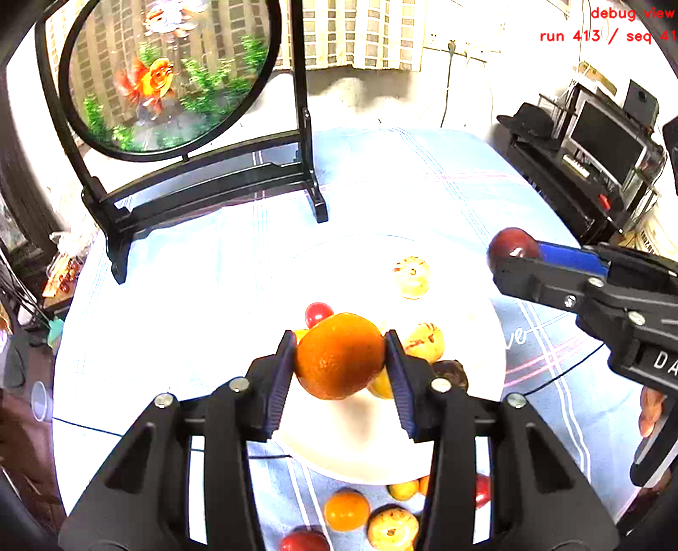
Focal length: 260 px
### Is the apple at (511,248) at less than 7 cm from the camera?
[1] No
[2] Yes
[1] No

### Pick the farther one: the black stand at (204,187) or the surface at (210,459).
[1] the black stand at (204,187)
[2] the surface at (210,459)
[1] the black stand at (204,187)

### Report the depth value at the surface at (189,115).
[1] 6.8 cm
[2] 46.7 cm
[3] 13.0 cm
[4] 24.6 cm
[4] 24.6 cm

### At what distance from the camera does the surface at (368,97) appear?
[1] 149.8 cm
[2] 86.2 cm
[2] 86.2 cm

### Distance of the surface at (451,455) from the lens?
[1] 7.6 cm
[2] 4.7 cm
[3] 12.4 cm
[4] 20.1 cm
[2] 4.7 cm

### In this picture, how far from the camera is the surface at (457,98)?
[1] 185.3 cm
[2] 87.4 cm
[2] 87.4 cm

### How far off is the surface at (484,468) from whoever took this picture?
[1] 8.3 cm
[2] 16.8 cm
[2] 16.8 cm

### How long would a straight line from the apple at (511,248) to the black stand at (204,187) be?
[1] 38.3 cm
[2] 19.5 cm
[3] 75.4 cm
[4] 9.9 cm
[1] 38.3 cm

